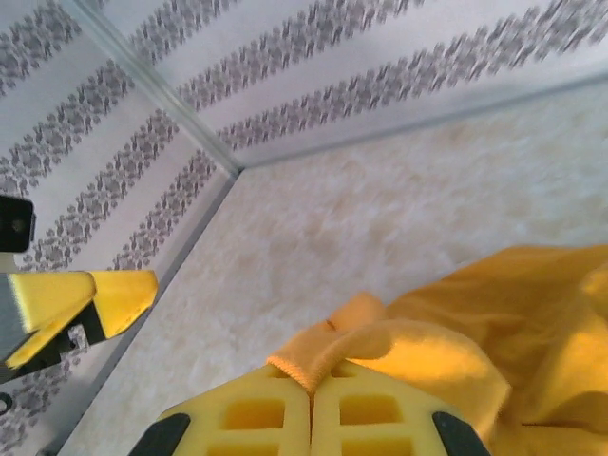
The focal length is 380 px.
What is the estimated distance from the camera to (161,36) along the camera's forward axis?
74.9 cm

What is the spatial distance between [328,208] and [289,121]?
0.871ft

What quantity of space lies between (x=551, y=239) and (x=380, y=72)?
1.265 feet

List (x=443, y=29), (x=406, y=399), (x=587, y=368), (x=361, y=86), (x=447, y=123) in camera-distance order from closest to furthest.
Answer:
(x=406, y=399), (x=587, y=368), (x=443, y=29), (x=447, y=123), (x=361, y=86)

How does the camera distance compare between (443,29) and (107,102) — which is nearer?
(443,29)

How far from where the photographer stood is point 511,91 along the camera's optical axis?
542 mm

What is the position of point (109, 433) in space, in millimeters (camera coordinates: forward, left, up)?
(597, 314, -326)

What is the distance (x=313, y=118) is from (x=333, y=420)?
29.53 inches

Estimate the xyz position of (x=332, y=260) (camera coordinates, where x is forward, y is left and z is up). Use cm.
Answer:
(54.2, -4.2, -4.2)

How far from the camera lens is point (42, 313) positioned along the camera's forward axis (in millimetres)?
199

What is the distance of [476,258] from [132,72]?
2.631 ft

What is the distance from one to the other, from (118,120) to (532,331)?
84.2cm

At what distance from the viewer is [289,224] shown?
2.201ft

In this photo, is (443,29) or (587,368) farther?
(443,29)

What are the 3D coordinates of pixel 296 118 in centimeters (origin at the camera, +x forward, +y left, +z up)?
(78.1, 1.5, 23.8)

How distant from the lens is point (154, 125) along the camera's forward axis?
865mm

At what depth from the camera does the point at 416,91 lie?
2.019 feet

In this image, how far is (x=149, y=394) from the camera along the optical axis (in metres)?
0.600

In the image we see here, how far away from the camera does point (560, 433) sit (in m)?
0.240

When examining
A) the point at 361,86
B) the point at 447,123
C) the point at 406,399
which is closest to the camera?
the point at 406,399

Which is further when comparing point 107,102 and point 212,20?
point 107,102

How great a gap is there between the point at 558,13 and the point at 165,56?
0.701 metres

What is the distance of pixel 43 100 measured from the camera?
0.708 m
